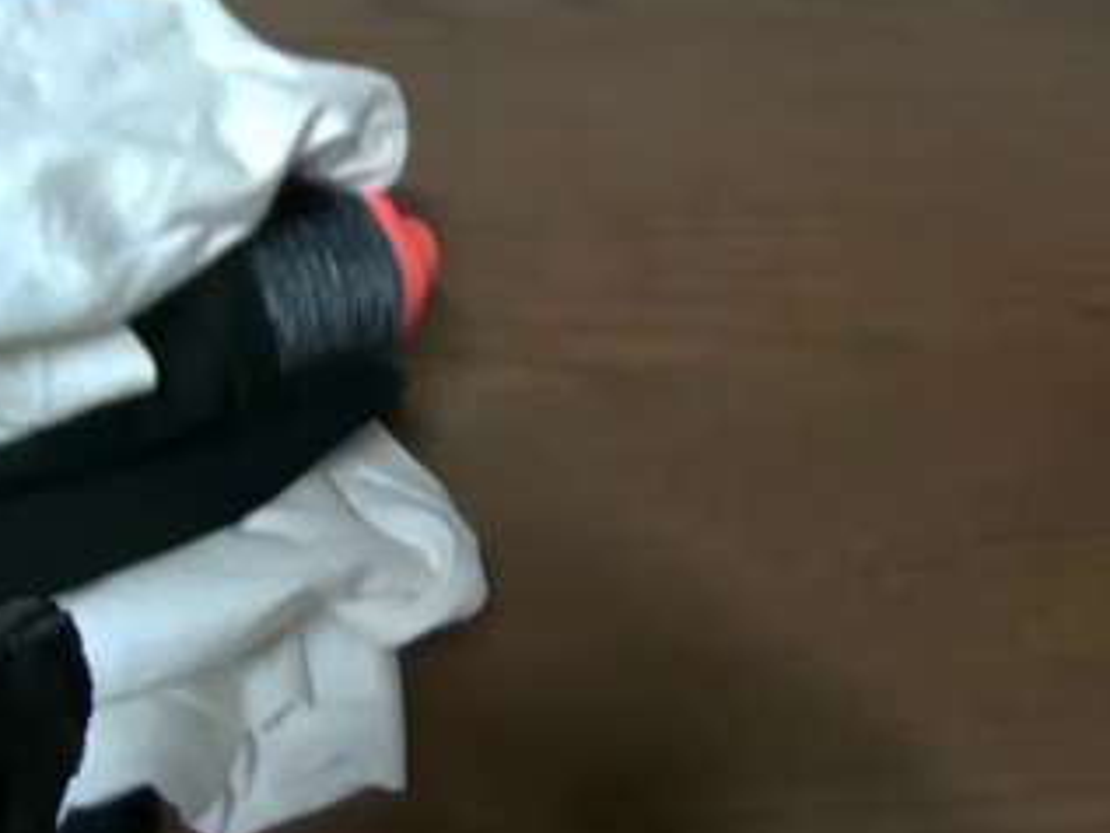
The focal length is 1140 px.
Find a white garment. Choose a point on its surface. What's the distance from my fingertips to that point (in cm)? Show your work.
Where the fingertips would meet: pixel (611, 659), depth: about 9.5 cm
White garment: pixel (246, 635), depth: about 24.1 cm
Forward = object depth - fingertip depth = 24.1 - 9.5 = 14.6 cm
Right of the fingertips: about -7.9 cm
Down from the fingertips: about 4.7 cm
Distance = sqrt(forward^2 + right^2 + down^2) = sqrt(14.6^2 + (-7.9)^2 + 4.7^2) = 17.3 cm
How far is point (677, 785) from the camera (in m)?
0.264
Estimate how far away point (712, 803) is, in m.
0.261
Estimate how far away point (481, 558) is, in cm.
30.9
